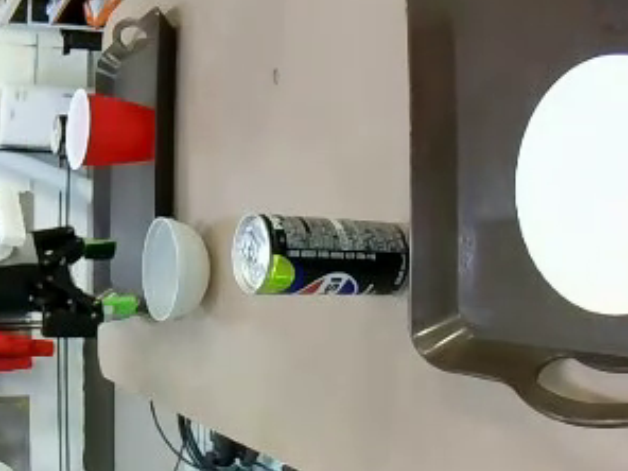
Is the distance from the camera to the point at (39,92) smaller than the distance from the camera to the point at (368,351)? No
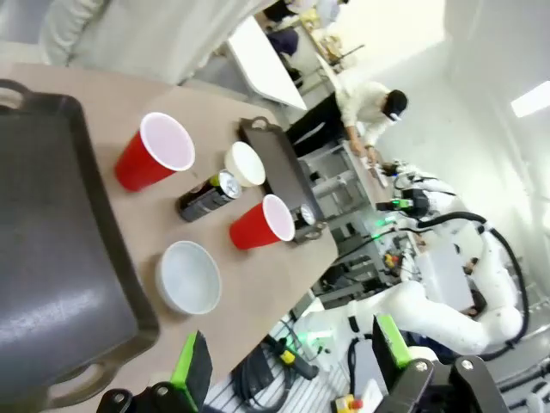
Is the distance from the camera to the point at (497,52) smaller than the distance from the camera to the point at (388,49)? Yes
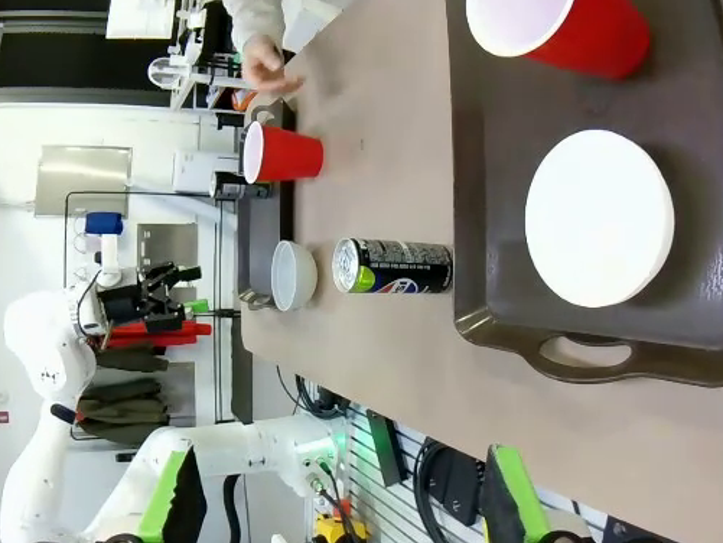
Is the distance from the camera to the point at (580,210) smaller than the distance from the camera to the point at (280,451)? Yes
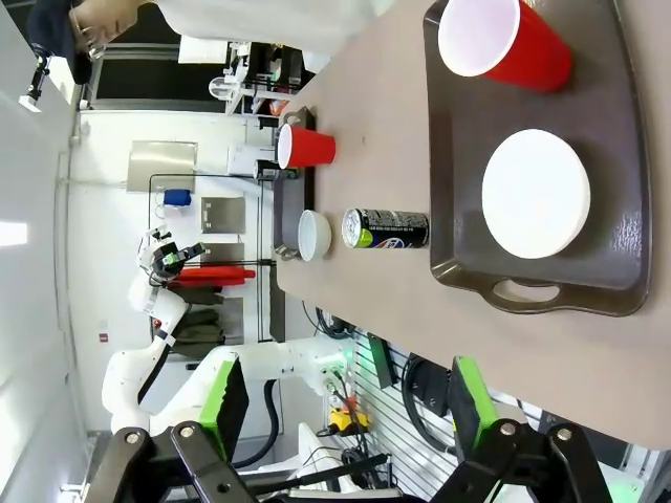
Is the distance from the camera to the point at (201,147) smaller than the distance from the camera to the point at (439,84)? No
